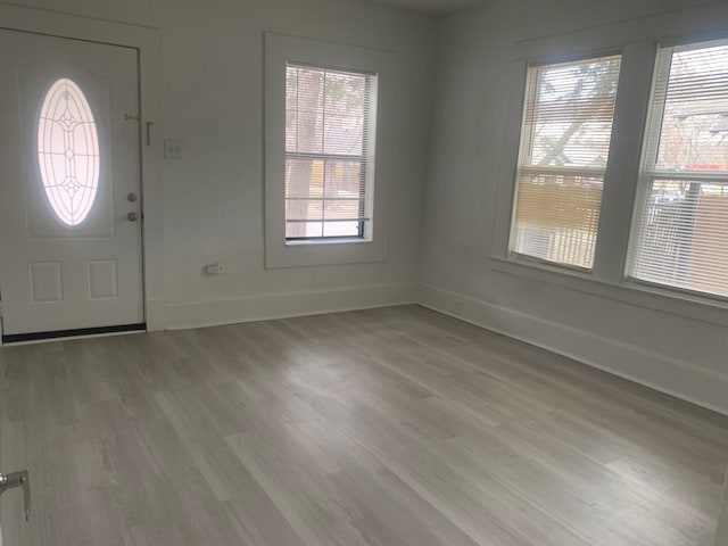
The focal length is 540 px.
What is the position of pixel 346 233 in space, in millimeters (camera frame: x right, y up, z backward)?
(-163, 364, -5043)

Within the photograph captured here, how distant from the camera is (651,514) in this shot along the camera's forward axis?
7.18ft

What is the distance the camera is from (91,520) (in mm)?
2006

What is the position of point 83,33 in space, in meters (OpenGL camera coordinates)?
(-1.89, 1.61, -3.66)

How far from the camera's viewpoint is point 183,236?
4219 millimetres

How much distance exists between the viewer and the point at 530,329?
4.33m

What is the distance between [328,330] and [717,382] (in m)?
2.68

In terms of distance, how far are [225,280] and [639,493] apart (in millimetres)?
3266

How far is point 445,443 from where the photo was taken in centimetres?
269

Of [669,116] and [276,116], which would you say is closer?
[669,116]

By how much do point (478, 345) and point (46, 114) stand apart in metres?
3.48

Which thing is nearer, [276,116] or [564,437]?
[564,437]

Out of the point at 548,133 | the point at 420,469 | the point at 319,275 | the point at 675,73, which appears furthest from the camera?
the point at 319,275

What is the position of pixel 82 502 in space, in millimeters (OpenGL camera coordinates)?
(-1092, -889, -2109)

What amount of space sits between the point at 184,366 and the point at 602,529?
2.55 m

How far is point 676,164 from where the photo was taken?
331 cm

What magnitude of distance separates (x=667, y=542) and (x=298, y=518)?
138cm

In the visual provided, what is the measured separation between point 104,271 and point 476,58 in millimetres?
3473

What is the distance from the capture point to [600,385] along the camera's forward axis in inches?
138

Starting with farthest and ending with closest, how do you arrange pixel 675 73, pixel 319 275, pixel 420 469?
pixel 319 275 → pixel 675 73 → pixel 420 469

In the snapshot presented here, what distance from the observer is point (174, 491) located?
220 centimetres

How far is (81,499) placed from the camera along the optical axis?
6.97ft

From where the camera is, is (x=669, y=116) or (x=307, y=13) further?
(x=307, y=13)
